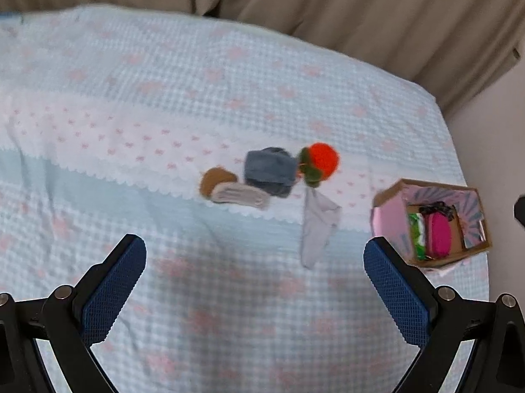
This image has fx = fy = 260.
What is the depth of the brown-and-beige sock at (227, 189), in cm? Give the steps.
Physical size ≈ 11.6 cm
Opposite edges: (202, 177), (264, 208)
Apparent size = √((264 - 202)² + (208 - 177)²) = 69 px
Depth = focal length × physical size / apparent size = 260 × 11.6 / 69 = 43.7 cm
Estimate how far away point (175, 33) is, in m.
0.625
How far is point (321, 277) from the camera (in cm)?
39.3
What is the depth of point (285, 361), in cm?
30.8
